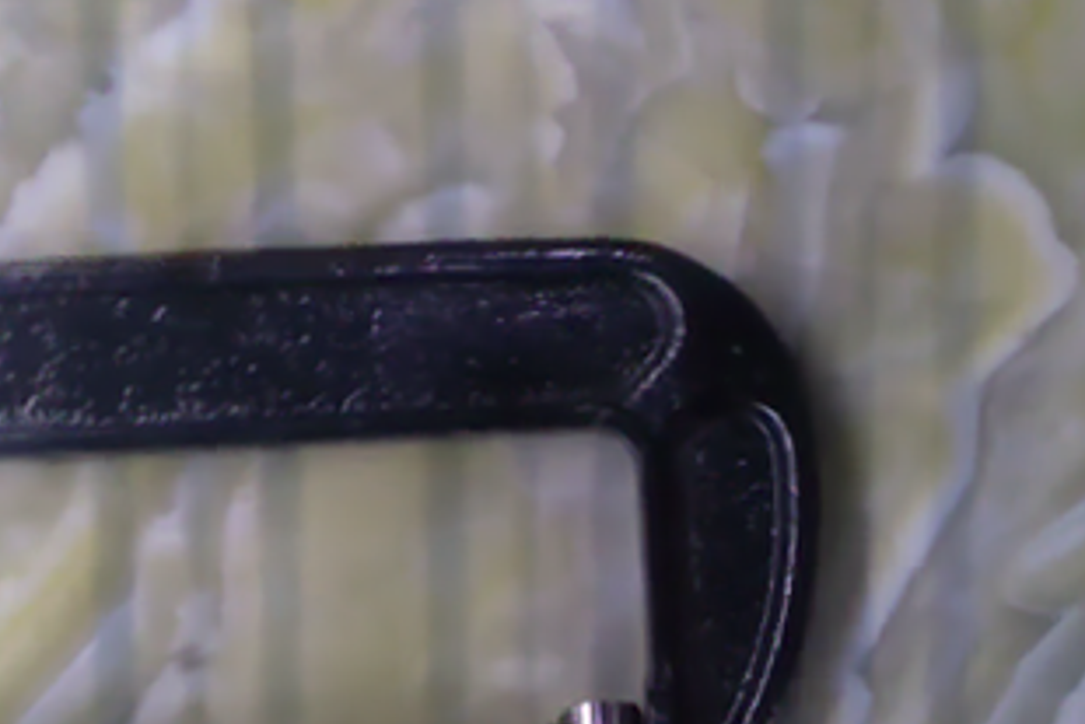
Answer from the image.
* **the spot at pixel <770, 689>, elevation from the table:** 16 mm
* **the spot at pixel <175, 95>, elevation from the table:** 0 mm
